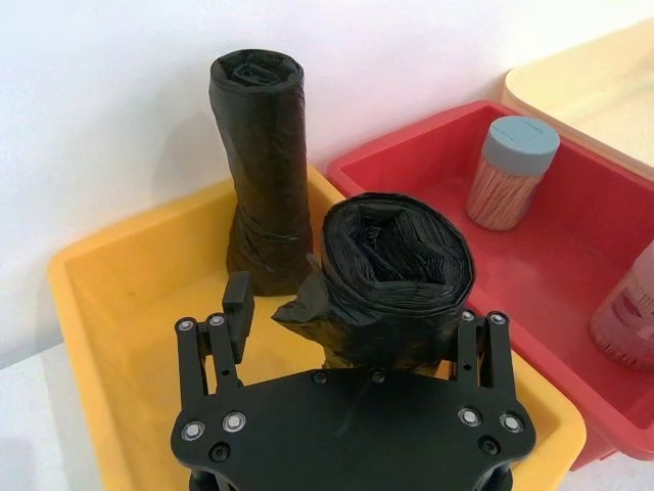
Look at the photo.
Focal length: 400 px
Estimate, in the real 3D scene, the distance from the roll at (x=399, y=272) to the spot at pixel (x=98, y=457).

14.6 centimetres

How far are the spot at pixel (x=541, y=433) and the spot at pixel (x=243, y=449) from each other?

13.2 centimetres

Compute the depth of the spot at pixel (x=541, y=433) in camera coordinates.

16.5 centimetres

